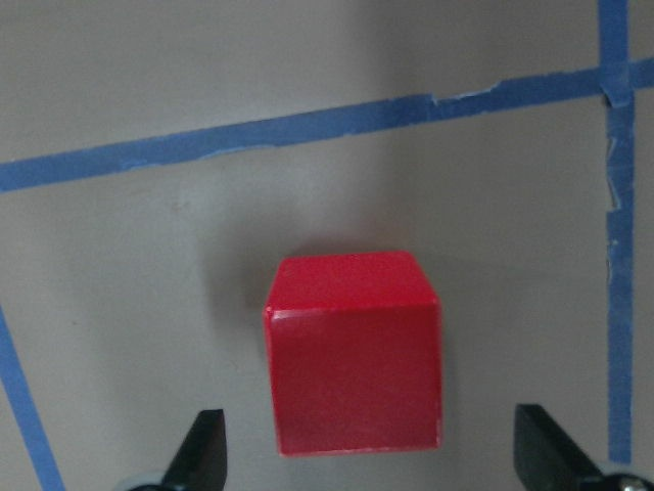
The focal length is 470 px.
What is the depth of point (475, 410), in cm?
19.7
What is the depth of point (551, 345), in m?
0.189
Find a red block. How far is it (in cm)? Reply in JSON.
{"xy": [353, 319], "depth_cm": 13.1}
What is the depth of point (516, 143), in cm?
16.9
